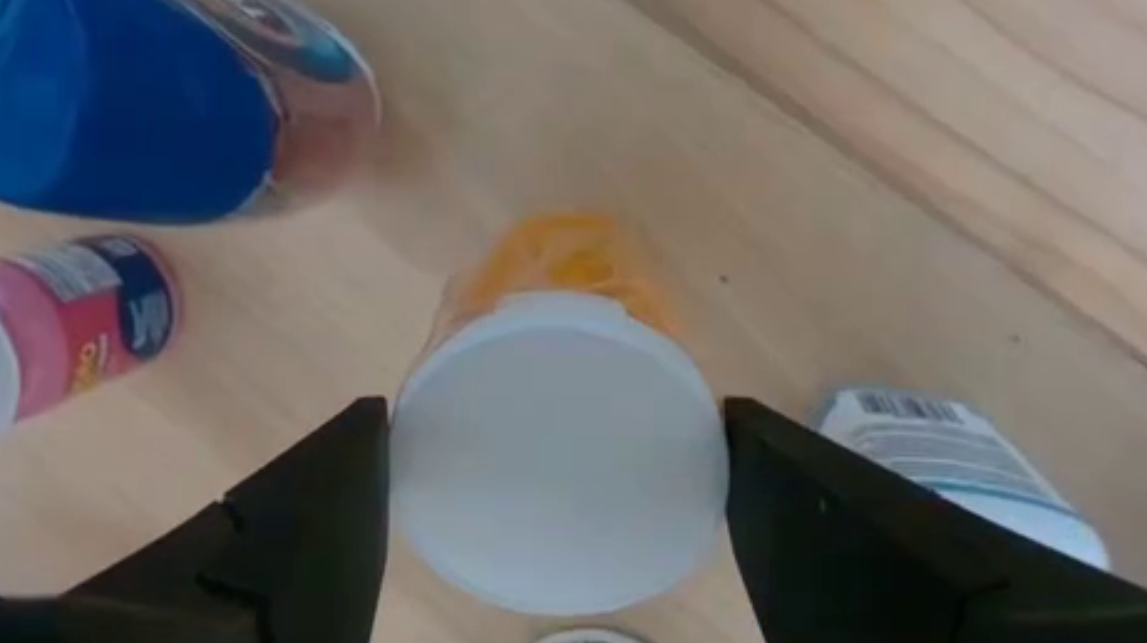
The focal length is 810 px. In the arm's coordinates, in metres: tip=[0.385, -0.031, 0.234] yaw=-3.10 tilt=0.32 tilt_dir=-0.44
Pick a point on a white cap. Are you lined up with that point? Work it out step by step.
White cap: at (557, 435)
Going straight down, the gripper lands at: (562, 428)
Gap right in the picture ~ 0.000 m
Gap up in the picture ~ 0.000 m
Picture right, in the arm's axes = (cos(yaw), sin(yaw)) = (cos(-3.10), sin(-3.10)) = (-0.999, -0.042)
Picture up, in the arm's axes = (-sin(yaw), cos(yaw)) = (0.042, -0.999)
Move = gap right * picture right + gap up * picture up = 0.000 * (-0.999, -0.042) + 0.000 * (0.042, -0.999) = (0.000, 0.000) m
Target = tip + move = (0.385, -0.031) + (0.000, 0.000) = (0.385, -0.031) m
Length of the move = sqrt(0.000**2 + 0.000**2) = 0.000 m
Lined up (within 0.02 m)? 0.000 < 0.02, so yes
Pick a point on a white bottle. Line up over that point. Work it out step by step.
White bottle: at (904, 430)
Going straight down, the gripper lands at: (562, 428)
Gap right in the picture ~ 0.056 m
Gap up in the picture ~ -0.019 m
Picture right, in the arm's axes = (cos(yaw), sin(yaw)) = (cos(-3.10), sin(-3.10)) = (-0.999, -0.042)
Picture up, in the arm's axes = (-sin(yaw), cos(yaw)) = (0.042, -0.999)
Move = gap right * picture right + gap up * picture up = 0.056 * (-0.999, -0.042) + (-0.019) * (0.042, -0.999) = (-0.057, 0.017) m
Target = tip + move = (0.385, -0.031) + (-0.057, 0.017) = (0.328, -0.014) m
Length of the move = sqrt((-0.057)**2 + 0.017**2) = 0.059 m
Lined up before the move (within 0.02 m)? 0.059 >= 0.02, so no
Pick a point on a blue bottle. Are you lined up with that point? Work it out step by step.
Blue bottle: at (127, 88)
Going straight down, the gripper lands at: (562, 428)
Gap right in the picture ~ -0.066 m
Gap up in the picture ~ 0.046 m
Picture right, in the arm's axes = (cos(yaw), sin(yaw)) = (cos(-3.10), sin(-3.10)) = (-0.999, -0.042)
Picture up, in the arm's axes = (-sin(yaw), cos(yaw)) = (0.042, -0.999)
Move = gap right * picture right + gap up * picture up = -0.066 * (-0.999, -0.042) + 0.046 * (0.042, -0.999) = (0.068, -0.043) m
Target = tip + move = (0.385, -0.031) + (0.068, -0.043) = (0.453, -0.074) m
Length of the move = sqrt(0.068**2 + (-0.043)**2) = 0.080 m
Lined up (within 0.02 m)? 0.080 >= 0.02, so no
